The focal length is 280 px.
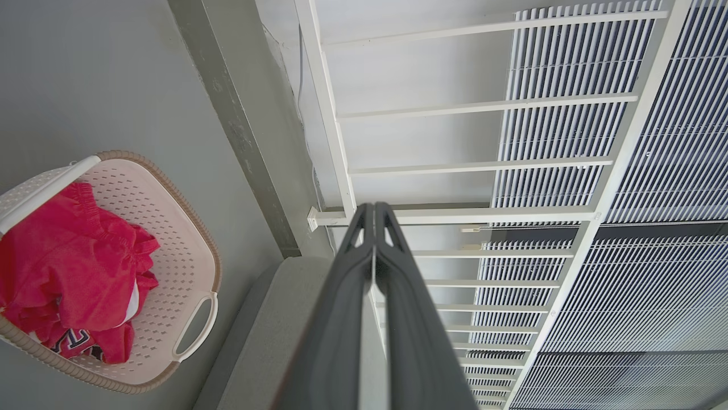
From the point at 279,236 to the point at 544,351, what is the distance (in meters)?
1.536

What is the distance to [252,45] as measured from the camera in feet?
2.342

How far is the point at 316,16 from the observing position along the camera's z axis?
65.9 cm

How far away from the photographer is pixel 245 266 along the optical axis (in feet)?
2.516

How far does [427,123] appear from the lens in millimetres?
1012

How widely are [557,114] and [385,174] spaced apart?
1.686 feet

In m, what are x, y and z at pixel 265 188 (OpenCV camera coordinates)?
(-0.284, -0.022, 0.803)

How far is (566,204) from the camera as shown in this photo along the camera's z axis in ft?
3.009

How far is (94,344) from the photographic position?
0.350 metres

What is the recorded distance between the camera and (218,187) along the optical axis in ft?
2.221

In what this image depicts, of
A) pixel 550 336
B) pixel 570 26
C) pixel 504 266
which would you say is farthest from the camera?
pixel 550 336

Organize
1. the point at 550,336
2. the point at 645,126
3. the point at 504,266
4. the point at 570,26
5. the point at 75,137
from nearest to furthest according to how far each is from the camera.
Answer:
the point at 75,137
the point at 570,26
the point at 645,126
the point at 504,266
the point at 550,336

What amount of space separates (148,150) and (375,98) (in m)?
0.716

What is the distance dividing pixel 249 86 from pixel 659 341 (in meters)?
2.148

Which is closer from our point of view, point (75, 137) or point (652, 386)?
point (75, 137)

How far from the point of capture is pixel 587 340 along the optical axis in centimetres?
135.1

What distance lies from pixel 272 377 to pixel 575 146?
97.3 cm

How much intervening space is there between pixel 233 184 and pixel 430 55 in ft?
2.364

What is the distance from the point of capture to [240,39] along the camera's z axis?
66.5cm

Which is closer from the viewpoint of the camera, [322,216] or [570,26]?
[570,26]

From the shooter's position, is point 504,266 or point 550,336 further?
point 550,336

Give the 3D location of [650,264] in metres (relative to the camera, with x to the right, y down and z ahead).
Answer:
(1.152, 0.277, 1.039)

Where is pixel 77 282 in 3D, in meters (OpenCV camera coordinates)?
(-0.330, 0.100, 0.300)
